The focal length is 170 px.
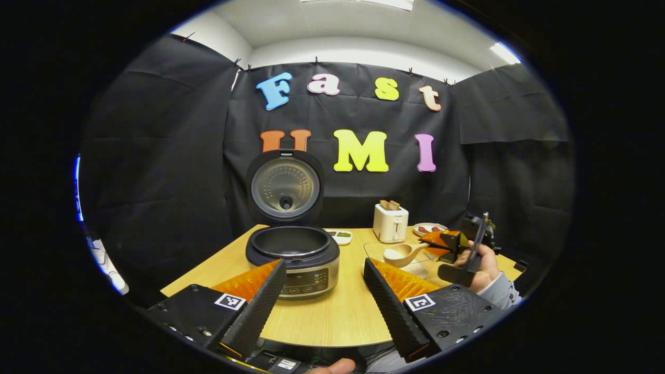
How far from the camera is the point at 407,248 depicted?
1.181 ft

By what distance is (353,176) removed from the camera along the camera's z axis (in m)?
1.026

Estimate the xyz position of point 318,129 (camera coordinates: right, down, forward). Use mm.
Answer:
(-86, -417, 1001)

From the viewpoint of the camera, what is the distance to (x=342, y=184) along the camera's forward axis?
1018 mm

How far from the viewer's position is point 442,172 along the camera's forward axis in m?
1.032

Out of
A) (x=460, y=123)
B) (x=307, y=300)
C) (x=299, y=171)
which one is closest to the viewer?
(x=307, y=300)

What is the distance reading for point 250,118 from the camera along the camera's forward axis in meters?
0.942

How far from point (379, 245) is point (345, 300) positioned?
387mm

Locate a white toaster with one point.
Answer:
[390, 223]

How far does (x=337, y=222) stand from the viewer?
39.91 inches

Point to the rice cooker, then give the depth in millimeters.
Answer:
[293, 256], 307 millimeters

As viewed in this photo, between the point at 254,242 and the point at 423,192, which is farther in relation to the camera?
the point at 423,192

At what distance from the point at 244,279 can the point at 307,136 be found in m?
1.001

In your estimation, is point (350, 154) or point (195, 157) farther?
point (350, 154)

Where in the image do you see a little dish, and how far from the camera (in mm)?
[341,235], 765 mm

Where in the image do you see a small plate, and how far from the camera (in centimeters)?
[429,228], 79.7 centimeters

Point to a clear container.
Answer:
(416,263)

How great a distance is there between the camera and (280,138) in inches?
38.33

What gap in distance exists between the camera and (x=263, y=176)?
0.434m

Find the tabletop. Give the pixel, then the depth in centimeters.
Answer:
(343,314), 26.9 centimeters

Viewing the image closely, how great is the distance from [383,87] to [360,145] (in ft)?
1.952

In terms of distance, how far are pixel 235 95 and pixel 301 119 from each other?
1.949 ft

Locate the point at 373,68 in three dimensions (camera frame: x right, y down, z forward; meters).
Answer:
(0.334, -1.089, 0.987)
